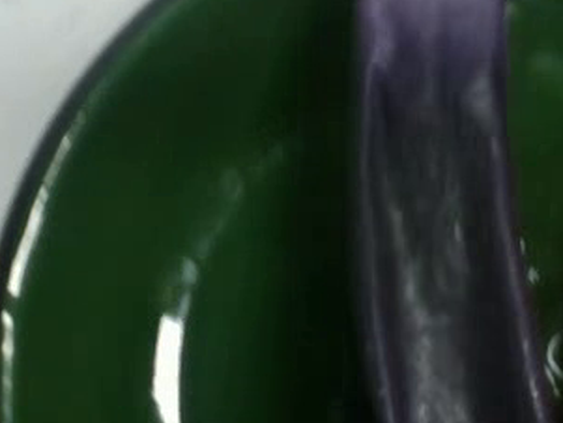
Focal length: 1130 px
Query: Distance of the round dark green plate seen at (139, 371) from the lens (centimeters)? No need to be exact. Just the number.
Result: 23
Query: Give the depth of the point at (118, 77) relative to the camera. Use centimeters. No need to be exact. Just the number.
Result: 23
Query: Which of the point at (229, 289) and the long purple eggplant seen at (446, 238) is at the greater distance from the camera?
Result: point at (229, 289)
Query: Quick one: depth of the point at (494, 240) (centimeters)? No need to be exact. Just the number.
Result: 17
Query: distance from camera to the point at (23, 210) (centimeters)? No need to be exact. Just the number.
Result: 22
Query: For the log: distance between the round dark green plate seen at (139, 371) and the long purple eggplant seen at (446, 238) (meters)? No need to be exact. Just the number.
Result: 0.08
